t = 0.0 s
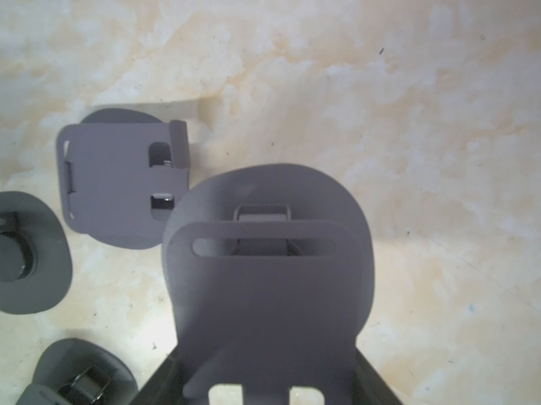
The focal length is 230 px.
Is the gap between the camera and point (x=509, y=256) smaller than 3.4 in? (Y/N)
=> N
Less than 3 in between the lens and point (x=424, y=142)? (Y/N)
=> N
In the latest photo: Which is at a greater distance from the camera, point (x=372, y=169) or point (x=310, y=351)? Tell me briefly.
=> Farther: point (x=372, y=169)
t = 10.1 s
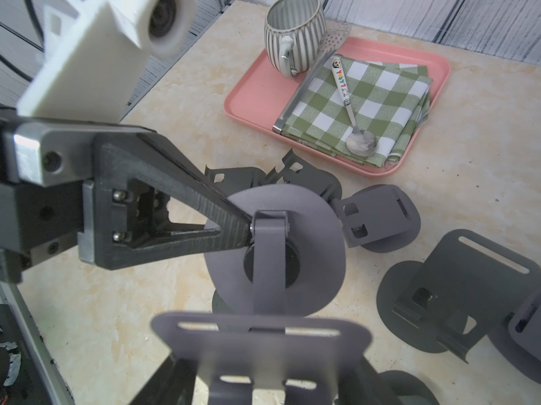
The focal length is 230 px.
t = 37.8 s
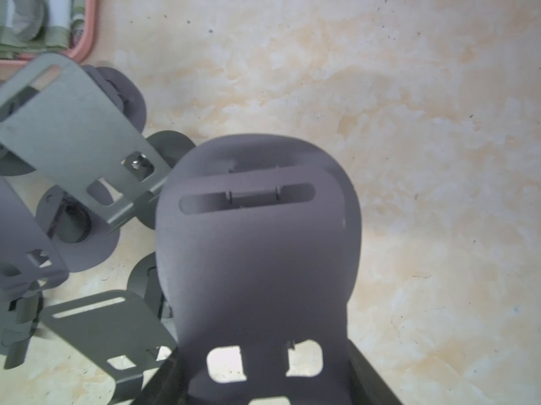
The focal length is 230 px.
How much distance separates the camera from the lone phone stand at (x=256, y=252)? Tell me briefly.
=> Depth: 2.6 in.
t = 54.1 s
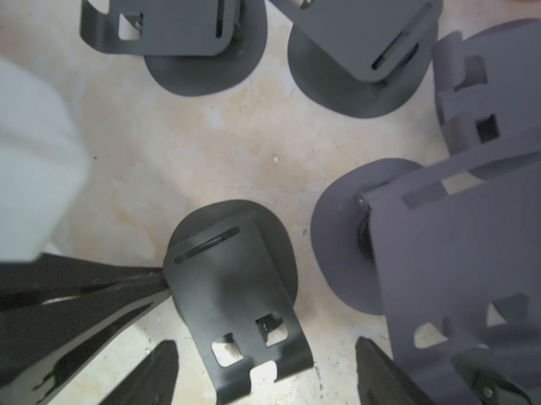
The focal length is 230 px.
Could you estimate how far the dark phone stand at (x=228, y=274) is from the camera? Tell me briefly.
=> 4.8 in or so.
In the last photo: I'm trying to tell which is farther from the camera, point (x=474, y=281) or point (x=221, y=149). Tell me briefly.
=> Looks like point (x=221, y=149).
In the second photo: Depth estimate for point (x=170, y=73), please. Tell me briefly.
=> 19.8 in, roughly.
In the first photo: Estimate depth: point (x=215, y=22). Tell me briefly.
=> Roughly 5.3 in from the viewpoint.
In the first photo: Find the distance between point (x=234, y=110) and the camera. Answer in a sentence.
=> Its depth is about 5.5 in.
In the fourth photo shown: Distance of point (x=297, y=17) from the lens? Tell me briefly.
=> Approximately 5.0 in.
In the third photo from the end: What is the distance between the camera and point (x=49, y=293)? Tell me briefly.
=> Depth: 13.6 in.
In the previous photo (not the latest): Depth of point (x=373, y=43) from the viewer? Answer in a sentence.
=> The depth is 8.1 in.
